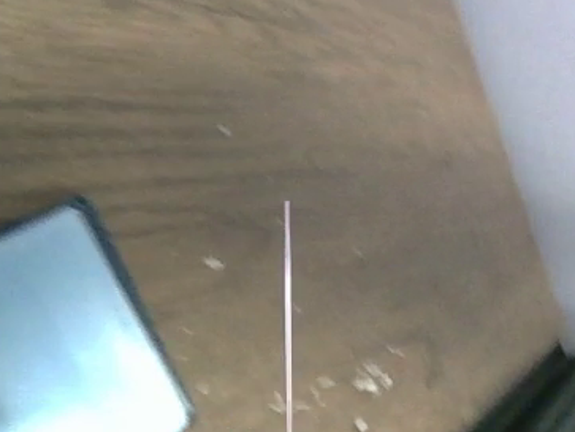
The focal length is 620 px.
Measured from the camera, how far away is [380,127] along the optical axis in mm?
476

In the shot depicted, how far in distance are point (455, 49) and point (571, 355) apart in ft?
1.137

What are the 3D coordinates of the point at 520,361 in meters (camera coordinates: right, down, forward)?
(0.207, 0.130, 0.543)

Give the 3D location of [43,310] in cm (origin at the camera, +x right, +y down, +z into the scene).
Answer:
(-8.3, 3.2, 20.9)

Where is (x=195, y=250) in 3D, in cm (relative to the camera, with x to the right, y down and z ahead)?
(-4.4, 1.7, 29.4)

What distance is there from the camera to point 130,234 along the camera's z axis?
268mm

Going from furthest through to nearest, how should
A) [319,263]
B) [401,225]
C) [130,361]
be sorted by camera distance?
[401,225] > [319,263] > [130,361]

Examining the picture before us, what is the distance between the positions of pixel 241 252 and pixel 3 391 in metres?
0.145

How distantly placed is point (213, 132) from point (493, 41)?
511 millimetres

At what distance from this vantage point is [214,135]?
0.331 meters

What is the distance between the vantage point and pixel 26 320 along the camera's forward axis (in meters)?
0.204

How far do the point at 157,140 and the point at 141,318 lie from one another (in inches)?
3.75

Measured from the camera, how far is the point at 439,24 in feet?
2.111

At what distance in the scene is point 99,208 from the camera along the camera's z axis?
0.261 meters

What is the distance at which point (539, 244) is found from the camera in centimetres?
67.3

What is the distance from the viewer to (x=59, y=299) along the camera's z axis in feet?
0.699

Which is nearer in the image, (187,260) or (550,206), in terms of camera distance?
(187,260)

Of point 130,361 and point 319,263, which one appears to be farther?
point 319,263

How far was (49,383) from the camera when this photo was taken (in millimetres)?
205

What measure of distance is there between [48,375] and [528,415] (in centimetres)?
44.4

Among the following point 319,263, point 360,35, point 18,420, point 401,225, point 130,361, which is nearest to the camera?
point 18,420

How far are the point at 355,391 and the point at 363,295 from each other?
0.209 feet

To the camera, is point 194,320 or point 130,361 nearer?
point 130,361
